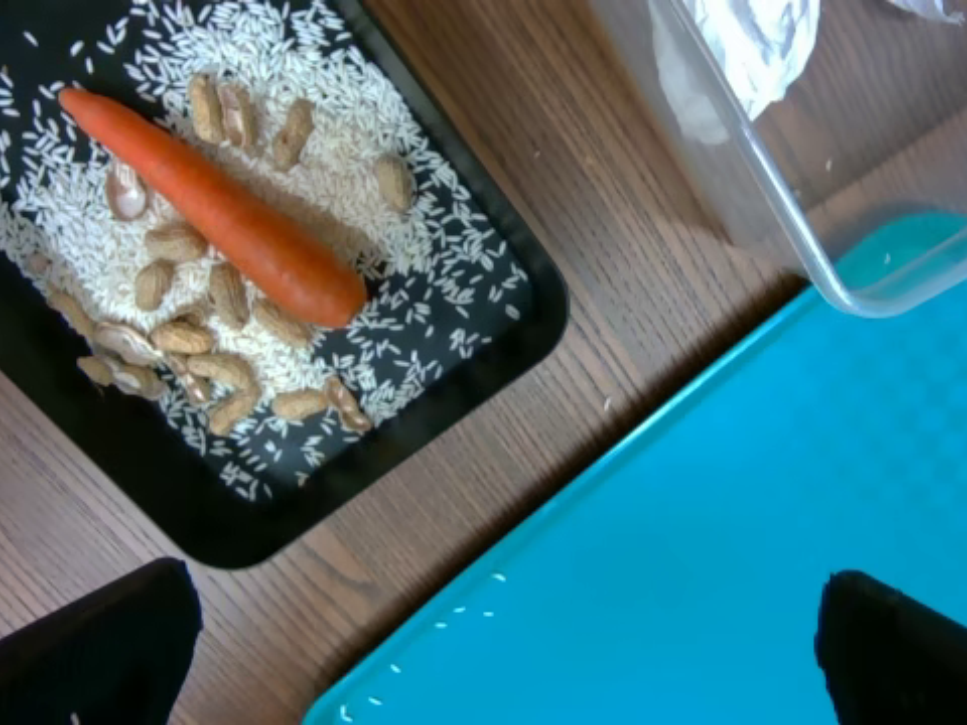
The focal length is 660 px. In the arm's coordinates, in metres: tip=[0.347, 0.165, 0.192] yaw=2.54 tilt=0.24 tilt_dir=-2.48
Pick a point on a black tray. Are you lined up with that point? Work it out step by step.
Black tray: pixel (228, 530)
Spot straight below the gripper: (474, 339)
Error right in the image ≈ -0.107 m
Error up in the image ≈ -0.082 m
Image right, in the arm's axes = (cos(yaw), sin(yaw)) = (cos(2.54), sin(2.54)) = (-0.824, 0.566)
Image up, in the arm's axes = (-sin(yaw), cos(yaw)) = (-0.566, -0.824)
Move = error right × image right + error up × image up = -0.107 × (-0.824, 0.566) + (-0.082) × (-0.566, -0.824) = (0.135, 0.007) m
Target = tip + move = (0.347, 0.165) + (0.135, 0.007) = (0.482, 0.172) m
Distance to move = √(0.135² + 0.007²) = 0.135 m
Lined up (within 0.02 m)? 0.135 ≥ 0.02, so no
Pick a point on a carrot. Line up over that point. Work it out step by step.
Carrot: pixel (291, 264)
Spot straight below the gripper: (474, 339)
Error right in the image ≈ -0.070 m
Error up in the image ≈ 0.035 m
Image right, in the arm's axes = (cos(yaw), sin(yaw)) = (cos(2.54), sin(2.54)) = (-0.824, 0.566)
Image up, in the arm's axes = (-sin(yaw), cos(yaw)) = (-0.566, -0.824)
Move = error right × image right + error up × image up = -0.070 × (-0.824, 0.566) + 0.035 × (-0.566, -0.824) = (0.038, -0.068) m
Target = tip + move = (0.347, 0.165) + (0.038, -0.068) = (0.385, 0.097) m
Distance to move = √(0.038² + (-0.068)²) = 0.078 m
Lined up before moving (within 0.02 m)? 0.078 ≥ 0.02, so no
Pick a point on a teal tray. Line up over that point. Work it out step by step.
Teal tray: pixel (913, 450)
Spot straight below the gripper: (474, 339)
Error right in the image ≈ 0.210 m
Error up in the image ≈ -0.053 m
Image right, in the arm's axes = (cos(yaw), sin(yaw)) = (cos(2.54), sin(2.54)) = (-0.824, 0.566)
Image up, in the arm's axes = (-sin(yaw), cos(yaw)) = (-0.566, -0.824)
Move = error right × image right + error up × image up = 0.210 × (-0.824, 0.566) + (-0.053) × (-0.566, -0.824) = (-0.143, 0.163) m
Target = tip + move = (0.347, 0.165) + (-0.143, 0.163) = (0.204, 0.328) m
Distance to move = √((-0.143)² + 0.163²) = 0.217 m
Lined up before moving (within 0.02 m)? 0.217 ≥ 0.02, so no
